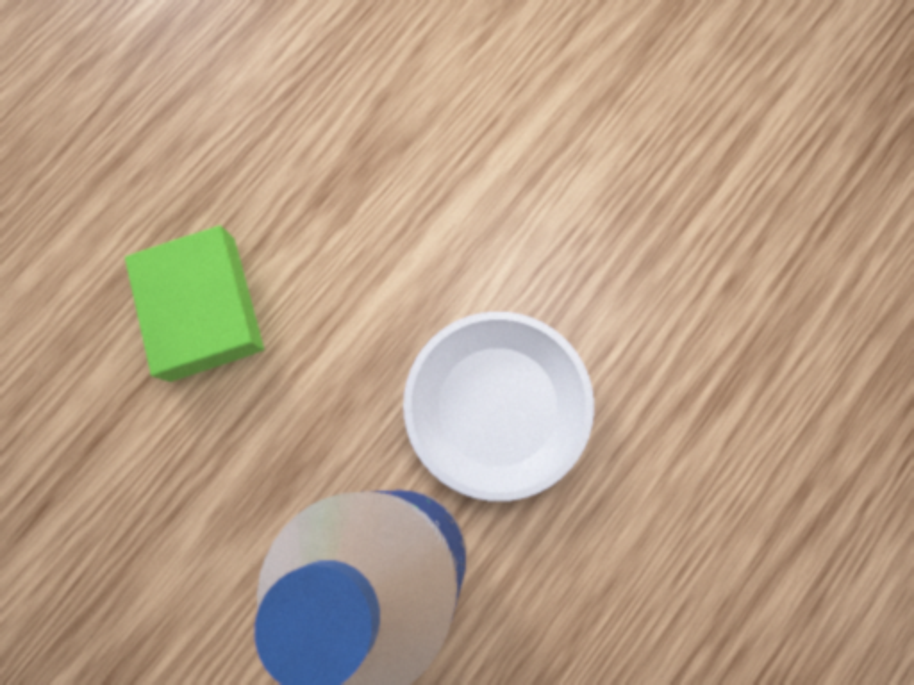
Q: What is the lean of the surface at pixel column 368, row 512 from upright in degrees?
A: 31°
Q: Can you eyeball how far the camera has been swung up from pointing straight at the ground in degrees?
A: 13°
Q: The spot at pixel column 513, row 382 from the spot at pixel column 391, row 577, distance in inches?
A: 6.5in
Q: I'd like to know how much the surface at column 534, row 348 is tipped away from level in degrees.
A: 41°
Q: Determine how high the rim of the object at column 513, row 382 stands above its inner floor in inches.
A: 0.5in
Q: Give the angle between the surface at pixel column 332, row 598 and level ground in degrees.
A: 0°
